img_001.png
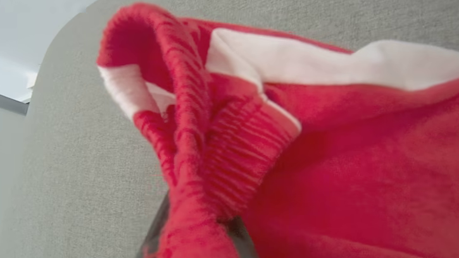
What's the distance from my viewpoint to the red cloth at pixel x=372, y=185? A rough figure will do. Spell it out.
One hundred thirty-seven millimetres.
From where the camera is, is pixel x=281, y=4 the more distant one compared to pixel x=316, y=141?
Yes.
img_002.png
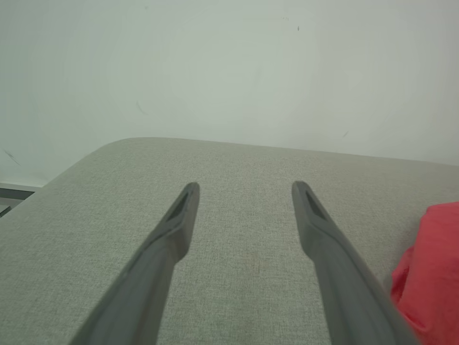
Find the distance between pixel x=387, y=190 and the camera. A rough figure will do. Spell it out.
Three hundred fifty-nine millimetres.
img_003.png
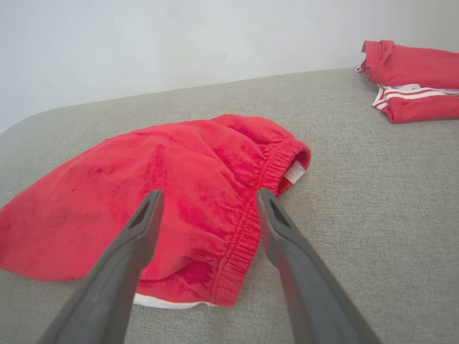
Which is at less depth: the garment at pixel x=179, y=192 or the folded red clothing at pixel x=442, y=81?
The garment.
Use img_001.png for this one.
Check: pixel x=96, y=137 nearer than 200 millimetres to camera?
No.
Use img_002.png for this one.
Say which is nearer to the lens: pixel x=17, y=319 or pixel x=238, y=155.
Pixel x=17, y=319.
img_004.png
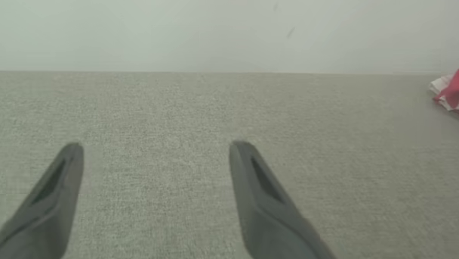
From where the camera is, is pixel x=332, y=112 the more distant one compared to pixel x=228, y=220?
Yes.
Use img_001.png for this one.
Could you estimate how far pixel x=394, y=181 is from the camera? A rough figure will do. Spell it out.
One hundred thirty-six millimetres.
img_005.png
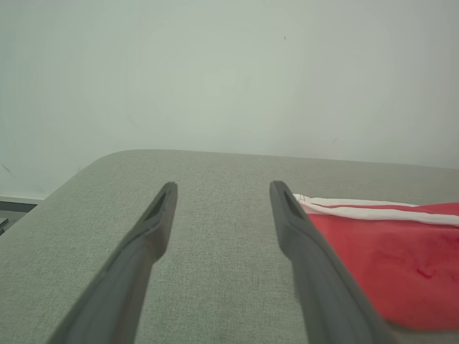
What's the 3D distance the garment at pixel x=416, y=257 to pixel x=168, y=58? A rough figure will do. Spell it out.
Six hundred forty-nine millimetres.
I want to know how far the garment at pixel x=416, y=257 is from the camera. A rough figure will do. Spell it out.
Two hundred forty-three millimetres.
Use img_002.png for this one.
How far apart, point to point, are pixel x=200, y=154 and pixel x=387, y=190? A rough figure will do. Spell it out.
Three hundred twenty-eight millimetres.
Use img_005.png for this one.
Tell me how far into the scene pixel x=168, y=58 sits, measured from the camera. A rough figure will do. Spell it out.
Six hundred fifteen millimetres.
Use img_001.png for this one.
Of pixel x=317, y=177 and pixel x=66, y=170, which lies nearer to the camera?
Pixel x=317, y=177.
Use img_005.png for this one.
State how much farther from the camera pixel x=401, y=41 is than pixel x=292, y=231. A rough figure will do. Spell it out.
Five hundred eight millimetres.
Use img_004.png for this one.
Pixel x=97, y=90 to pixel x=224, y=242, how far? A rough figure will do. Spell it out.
One hundred ninety-three millimetres.
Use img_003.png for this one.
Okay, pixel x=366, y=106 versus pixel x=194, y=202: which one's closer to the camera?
Pixel x=194, y=202.
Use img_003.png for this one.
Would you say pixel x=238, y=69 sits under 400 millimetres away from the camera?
No.
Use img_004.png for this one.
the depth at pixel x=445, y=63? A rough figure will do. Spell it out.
Seven hundred three millimetres.
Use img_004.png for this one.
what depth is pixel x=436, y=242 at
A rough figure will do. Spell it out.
Two hundred twenty-four millimetres.
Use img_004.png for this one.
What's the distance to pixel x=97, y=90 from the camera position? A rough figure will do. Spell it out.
Three hundred eighteen millimetres.
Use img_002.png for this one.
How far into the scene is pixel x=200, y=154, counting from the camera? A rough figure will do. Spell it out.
Four hundred forty-nine millimetres.
